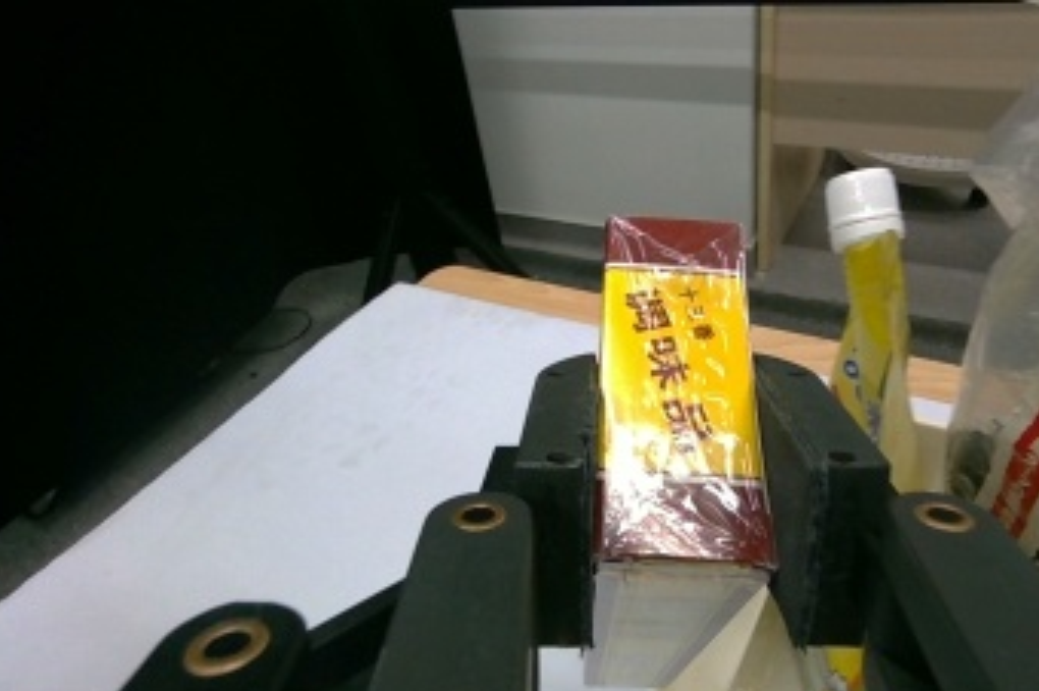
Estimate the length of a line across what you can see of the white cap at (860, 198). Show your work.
Physical size ≈ 1.9 cm
Opposite edges: (855, 173), (868, 236)
Size in the image = √((868 − 855)² + (236 − 173)²) = 64 px
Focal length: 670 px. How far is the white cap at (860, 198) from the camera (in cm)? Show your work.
Depth = focal length × physical size ÷ size in the image = 670 × 1.9 ÷ 64 = 19.9 cm
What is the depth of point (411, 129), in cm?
139.7
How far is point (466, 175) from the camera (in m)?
1.492
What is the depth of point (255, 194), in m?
1.381
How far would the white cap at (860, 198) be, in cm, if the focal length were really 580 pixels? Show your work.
Depth = focal length × physical size ÷ size in the image = 580 × 1.9 ÷ 64 = 17.2 cm
